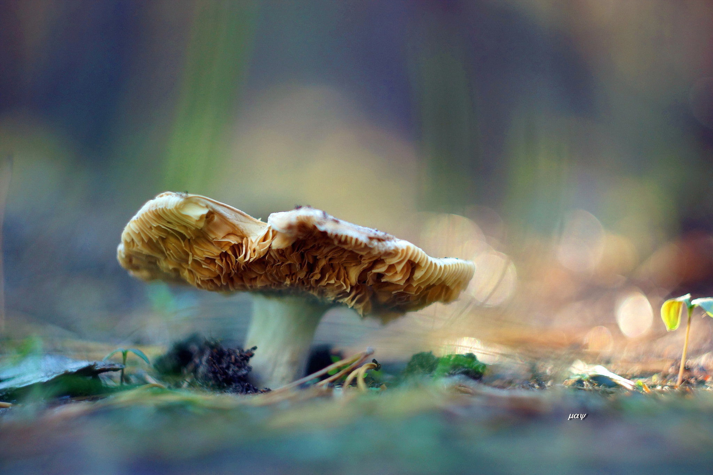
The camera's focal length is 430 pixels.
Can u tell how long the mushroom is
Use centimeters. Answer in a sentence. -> Measured along its longest side, the mushroom is about 7.9 centimetres.
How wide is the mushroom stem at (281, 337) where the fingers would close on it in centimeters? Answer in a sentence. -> To fit around the mushroom stem at (281, 337), the fingers should spread 1.8 centimetres.
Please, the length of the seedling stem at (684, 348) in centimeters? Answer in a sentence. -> Measured end to end, the seedling stem at (684, 348) is approximately 1.8 centimetres.
